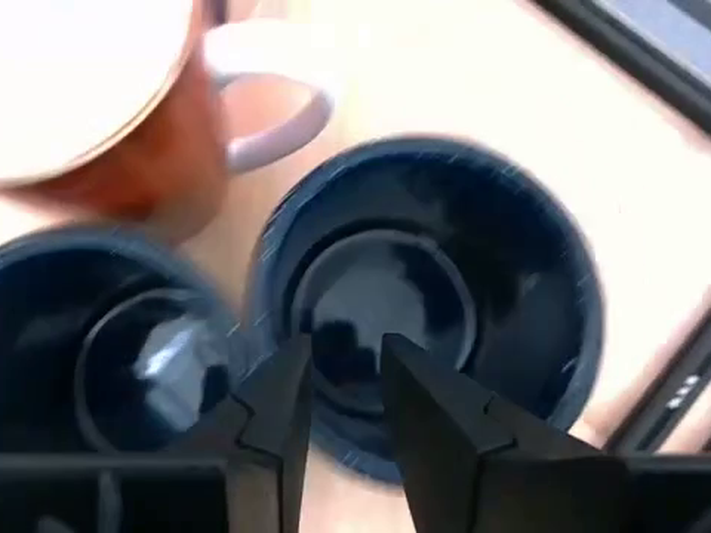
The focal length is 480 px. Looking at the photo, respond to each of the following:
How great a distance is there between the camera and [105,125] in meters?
0.107

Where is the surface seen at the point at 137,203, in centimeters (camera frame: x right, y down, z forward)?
(-7.0, -2.0, 14.7)

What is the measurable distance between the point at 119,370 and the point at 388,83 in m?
0.308

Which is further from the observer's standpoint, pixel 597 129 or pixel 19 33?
pixel 597 129

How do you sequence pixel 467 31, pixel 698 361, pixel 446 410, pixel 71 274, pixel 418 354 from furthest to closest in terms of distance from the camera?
pixel 467 31, pixel 698 361, pixel 71 274, pixel 418 354, pixel 446 410

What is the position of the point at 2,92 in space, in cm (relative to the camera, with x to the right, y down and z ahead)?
(-8.4, -4.2, 10.6)

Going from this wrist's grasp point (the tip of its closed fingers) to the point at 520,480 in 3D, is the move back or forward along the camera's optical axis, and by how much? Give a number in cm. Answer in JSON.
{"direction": "back", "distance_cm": 5.4}

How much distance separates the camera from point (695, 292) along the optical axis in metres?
0.391

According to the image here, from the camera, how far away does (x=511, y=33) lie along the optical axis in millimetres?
418

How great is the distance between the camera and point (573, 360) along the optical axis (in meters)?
0.148

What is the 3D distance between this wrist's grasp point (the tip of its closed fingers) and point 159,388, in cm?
14.1

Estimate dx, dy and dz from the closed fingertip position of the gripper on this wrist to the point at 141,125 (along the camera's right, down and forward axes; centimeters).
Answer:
(-5.0, -5.3, 0.0)

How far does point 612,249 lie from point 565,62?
0.160 meters

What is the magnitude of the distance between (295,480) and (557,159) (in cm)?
38.9

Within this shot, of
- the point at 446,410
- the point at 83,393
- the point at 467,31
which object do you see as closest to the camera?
the point at 446,410

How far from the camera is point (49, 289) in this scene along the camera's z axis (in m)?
0.160

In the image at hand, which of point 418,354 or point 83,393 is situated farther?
point 83,393

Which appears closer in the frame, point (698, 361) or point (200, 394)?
point (200, 394)

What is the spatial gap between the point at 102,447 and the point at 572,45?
0.451 m

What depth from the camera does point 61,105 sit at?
0.351 ft

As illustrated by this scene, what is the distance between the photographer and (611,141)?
40.8 cm

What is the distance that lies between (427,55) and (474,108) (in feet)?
0.199

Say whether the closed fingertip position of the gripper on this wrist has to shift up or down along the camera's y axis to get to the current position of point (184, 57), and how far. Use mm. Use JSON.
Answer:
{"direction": "up", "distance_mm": 70}

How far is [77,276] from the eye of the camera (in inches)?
6.35

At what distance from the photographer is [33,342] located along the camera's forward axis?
0.171m

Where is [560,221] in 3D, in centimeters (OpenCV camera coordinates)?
(6.2, -1.4, 15.4)
